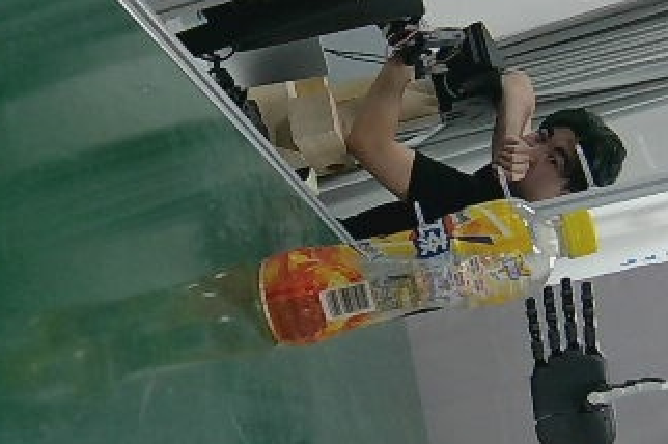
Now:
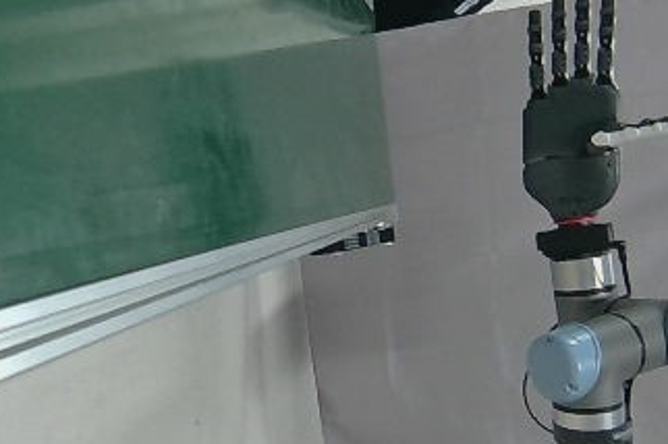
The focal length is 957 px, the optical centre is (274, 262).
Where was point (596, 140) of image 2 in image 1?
[591, 398]
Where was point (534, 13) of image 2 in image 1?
[529, 300]
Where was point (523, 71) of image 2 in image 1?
[526, 346]
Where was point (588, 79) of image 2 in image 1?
[578, 350]
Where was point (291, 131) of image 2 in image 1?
[357, 401]
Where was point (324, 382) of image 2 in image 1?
out of view
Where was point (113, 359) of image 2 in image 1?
out of view
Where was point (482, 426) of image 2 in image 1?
out of view
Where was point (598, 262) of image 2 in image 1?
out of view
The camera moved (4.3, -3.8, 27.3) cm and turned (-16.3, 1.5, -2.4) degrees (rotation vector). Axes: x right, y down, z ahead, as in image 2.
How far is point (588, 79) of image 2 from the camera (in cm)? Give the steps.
In image 1: (578, 350)
Lens distortion: small
Without the rotation = (578, 350) rotated by (16.3, -1.5, 2.4) degrees = (556, 88)
Shift in x = 556 - 588 = -32 px
Pixels from centre = 556 - 274 = 282 px
Depth = (focal length * move right - pixels from centre * move ahead) / shift = (957 * 4.3 - 282 * 27.3) / (-32) = (4115.1 - 7698.6) / (-32) = -3583.5 / (-32) = 112.0 cm
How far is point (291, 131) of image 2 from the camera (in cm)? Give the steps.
In image 1: (357, 401)
Lens distortion: small
Without the rotation = (357, 401) rotated by (16.3, -1.5, 2.4) degrees = (331, 130)
Shift in x = 331 - 291 = 40 px
Pixels from centre = 331 - 274 = 57 px
Depth = (focal length * move right - pixels from centre * move ahead) / shift = (957 * 4.3 - 57 * 27.3) / 40 = (4115.1 - 1556.1) / 40 = 2559 / 40 = 64.0 cm
